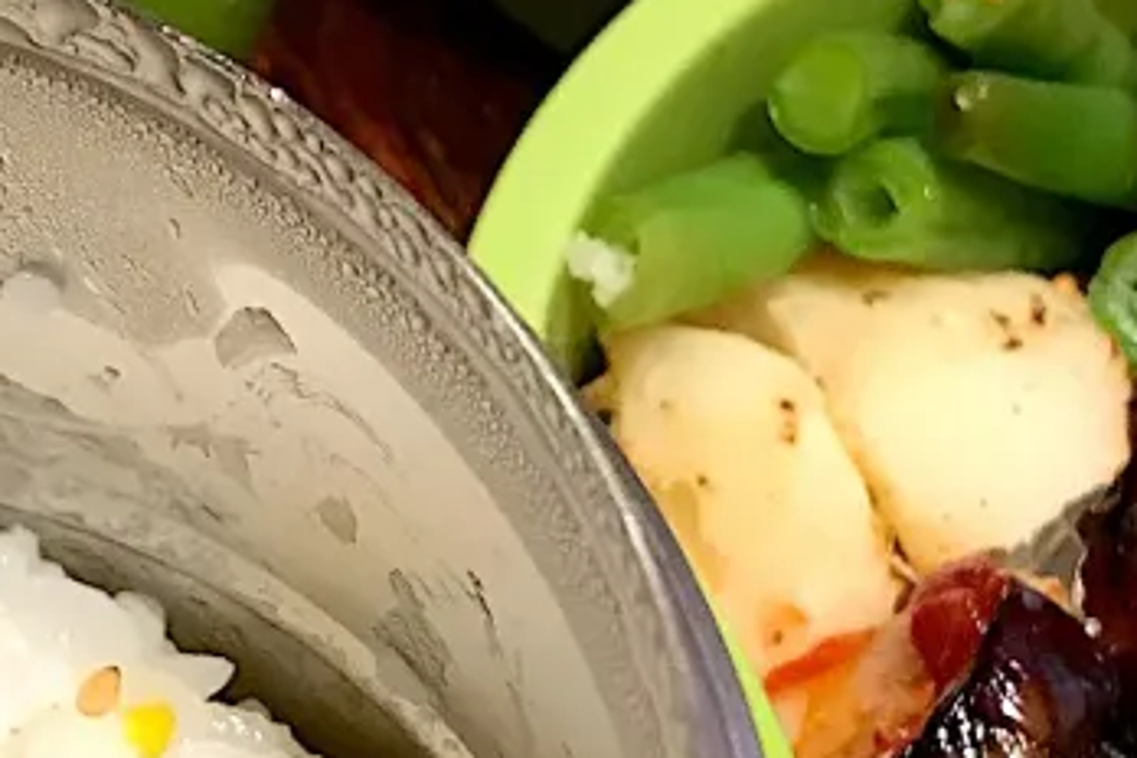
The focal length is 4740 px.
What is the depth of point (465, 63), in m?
0.321
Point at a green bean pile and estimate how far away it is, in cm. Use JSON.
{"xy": [945, 168], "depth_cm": 28.8}
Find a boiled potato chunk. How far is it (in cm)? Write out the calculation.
Location: (955, 396)
Endpoints: (749, 292), (1115, 478)
Size in the image = √((1115 - 749)² + (478 - 292)²) = 411 px
Actual size ≈ 2.4 cm
Distance from the camera = focal length × actual size / size in the image = 4740 × 2.4 / 411 = 27.7 cm
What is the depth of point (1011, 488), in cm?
27.6
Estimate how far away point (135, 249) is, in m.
0.241
